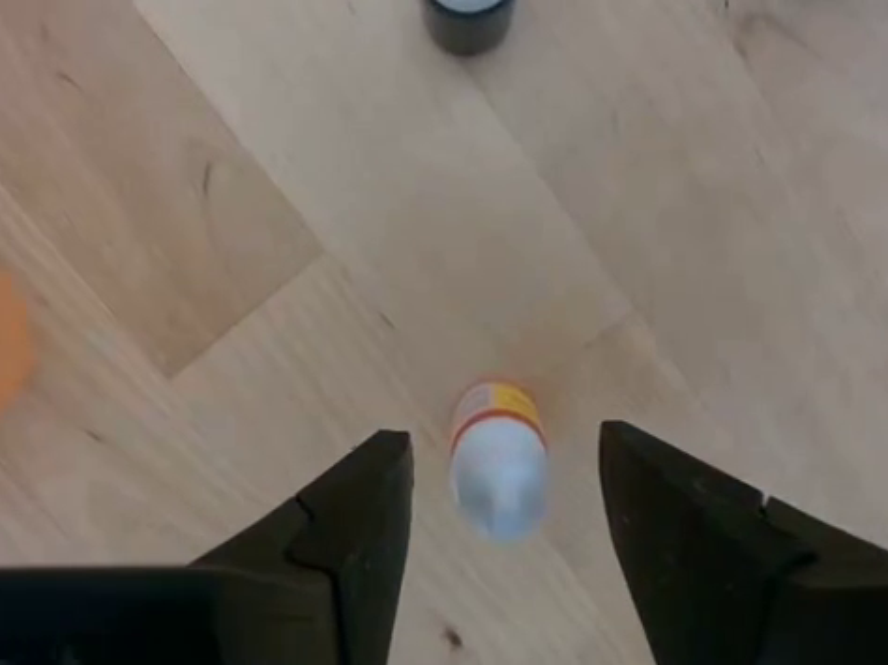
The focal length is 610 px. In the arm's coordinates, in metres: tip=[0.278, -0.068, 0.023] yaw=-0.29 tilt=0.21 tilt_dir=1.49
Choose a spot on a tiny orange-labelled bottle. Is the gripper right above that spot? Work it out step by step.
Tiny orange-labelled bottle: at (499, 456)
Going straight down, the gripper lands at: (507, 443)
Error right in the picture: about -0.001 m
Error up in the picture: about 0.001 m
Picture right, in the arm's axes = (cos(yaw), sin(yaw)) = (cos(-0.29), sin(-0.29)) = (0.958, -0.286)
Picture up, in the arm's axes = (-sin(yaw), cos(yaw)) = (0.286, 0.958)
Move = error right * picture right + error up * picture up = -0.001 * (0.958, -0.286) + 0.001 * (0.286, 0.958) = (-0.001, 0.001) m
Goal = tip + move = (0.278, -0.068) + (-0.001, 0.001) = (0.277, -0.067) m
Length of the move = sqrt((-0.001)^2 + 0.001^2) = 0.001 m
Lined up (within 0.02 m)? 0.001 < 0.02, so yes
